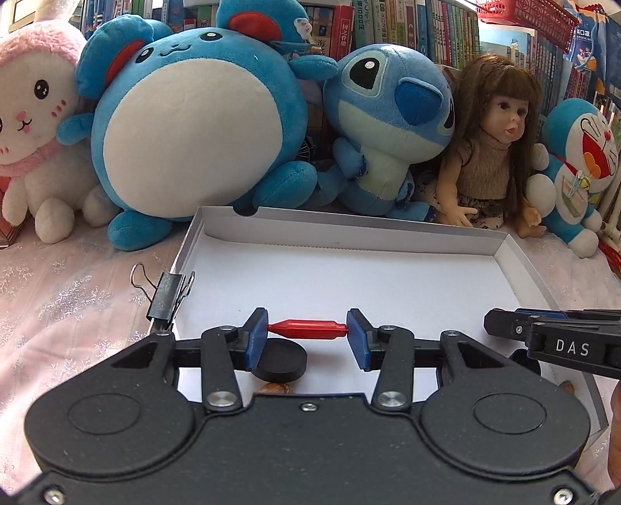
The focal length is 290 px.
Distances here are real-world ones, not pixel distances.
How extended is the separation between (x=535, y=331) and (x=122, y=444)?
0.182 meters

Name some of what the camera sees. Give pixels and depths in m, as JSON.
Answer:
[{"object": "doll", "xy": [488, 155], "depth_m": 0.282}, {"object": "black binder clip", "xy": [167, 295], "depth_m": 0.145}, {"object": "small red rod", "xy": [307, 329], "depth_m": 0.149}, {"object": "shallow white box", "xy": [349, 287], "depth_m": 0.215}, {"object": "black disc", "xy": [281, 363], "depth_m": 0.143}]

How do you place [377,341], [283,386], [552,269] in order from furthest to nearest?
[552,269]
[283,386]
[377,341]

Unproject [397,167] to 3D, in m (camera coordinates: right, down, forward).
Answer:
(0.087, -0.077, 0.271)

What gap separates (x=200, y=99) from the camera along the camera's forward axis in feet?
0.581

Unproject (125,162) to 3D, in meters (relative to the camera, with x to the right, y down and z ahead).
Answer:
(-0.140, -0.062, 0.182)

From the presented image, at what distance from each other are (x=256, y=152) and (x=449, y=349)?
0.189 m

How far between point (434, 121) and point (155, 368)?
276 millimetres

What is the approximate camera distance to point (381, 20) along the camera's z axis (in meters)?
0.304

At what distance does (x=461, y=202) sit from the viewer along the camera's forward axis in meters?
0.318

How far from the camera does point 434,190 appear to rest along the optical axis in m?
0.303

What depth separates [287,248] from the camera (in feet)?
0.780

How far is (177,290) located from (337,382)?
106 mm

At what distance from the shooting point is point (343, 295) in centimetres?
20.8

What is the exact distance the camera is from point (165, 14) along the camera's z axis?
0.758 ft

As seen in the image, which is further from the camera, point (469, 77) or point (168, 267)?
point (469, 77)

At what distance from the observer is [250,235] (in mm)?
232

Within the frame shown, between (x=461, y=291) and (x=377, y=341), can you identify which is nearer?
(x=377, y=341)
